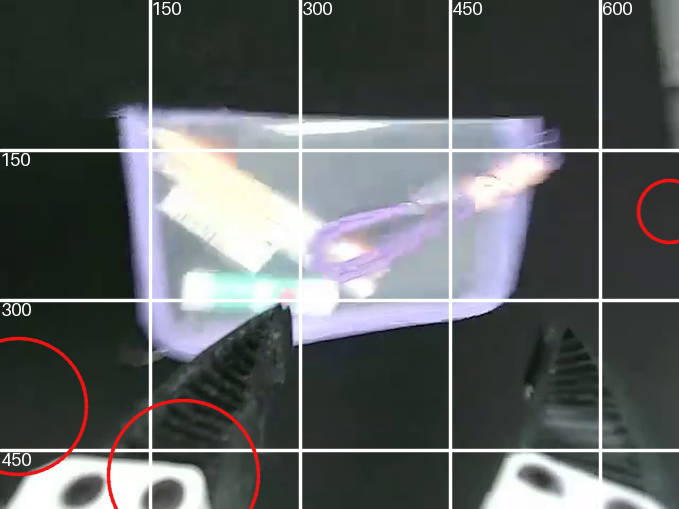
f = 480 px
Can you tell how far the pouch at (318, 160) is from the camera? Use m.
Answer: 0.28
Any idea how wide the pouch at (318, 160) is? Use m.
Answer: 0.13
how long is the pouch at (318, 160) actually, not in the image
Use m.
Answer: 0.25
